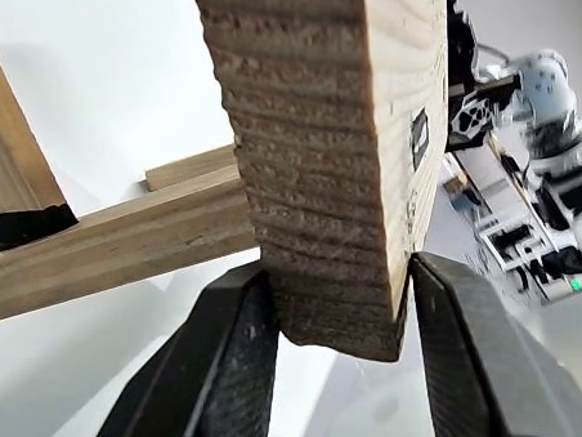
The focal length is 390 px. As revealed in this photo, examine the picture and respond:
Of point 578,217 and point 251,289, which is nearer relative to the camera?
point 251,289

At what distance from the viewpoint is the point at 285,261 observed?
8.1 cm

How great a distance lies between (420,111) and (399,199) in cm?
3.3

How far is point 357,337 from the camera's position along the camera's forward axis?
0.08 m

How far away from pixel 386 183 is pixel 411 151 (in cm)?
2.6

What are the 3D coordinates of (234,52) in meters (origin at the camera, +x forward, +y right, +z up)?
(0.067, -0.009, 0.027)

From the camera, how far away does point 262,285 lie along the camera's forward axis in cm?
8.2

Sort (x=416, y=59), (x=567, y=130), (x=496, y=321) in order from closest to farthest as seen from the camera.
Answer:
(x=496, y=321) < (x=416, y=59) < (x=567, y=130)

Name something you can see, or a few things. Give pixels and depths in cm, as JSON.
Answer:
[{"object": "crossbar", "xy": [79, 257], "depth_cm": 13.0}]

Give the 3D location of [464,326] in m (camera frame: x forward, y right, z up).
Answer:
(0.060, 0.028, -0.018)

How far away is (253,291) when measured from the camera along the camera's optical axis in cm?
7.8

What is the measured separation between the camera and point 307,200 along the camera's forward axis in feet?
0.24

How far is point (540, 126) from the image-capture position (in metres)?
0.37

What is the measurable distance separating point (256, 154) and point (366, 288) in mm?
34

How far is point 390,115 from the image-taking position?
73 mm

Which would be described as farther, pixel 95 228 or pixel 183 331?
pixel 95 228

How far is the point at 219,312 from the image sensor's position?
0.07 meters

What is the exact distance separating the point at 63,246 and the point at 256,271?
0.08 metres
